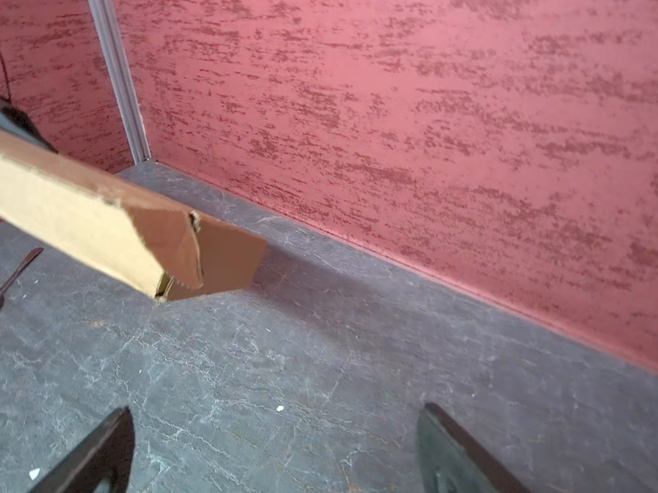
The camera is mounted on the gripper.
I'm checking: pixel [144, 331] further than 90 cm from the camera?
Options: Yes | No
No
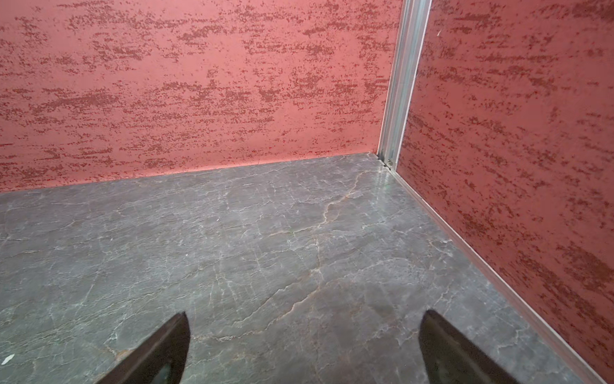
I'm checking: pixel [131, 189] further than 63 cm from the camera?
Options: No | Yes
No
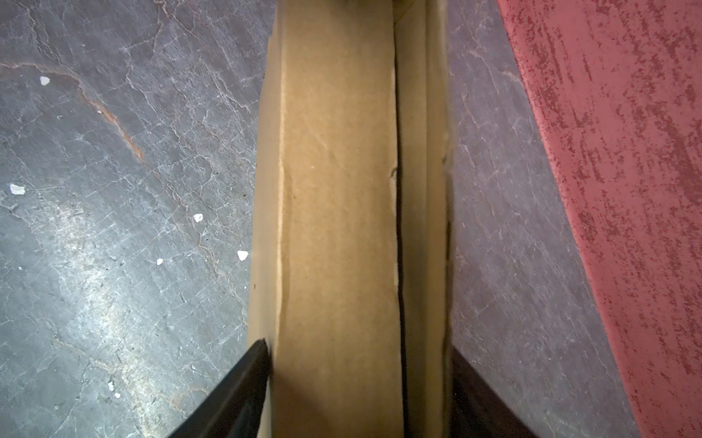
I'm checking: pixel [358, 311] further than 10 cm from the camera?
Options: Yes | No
No
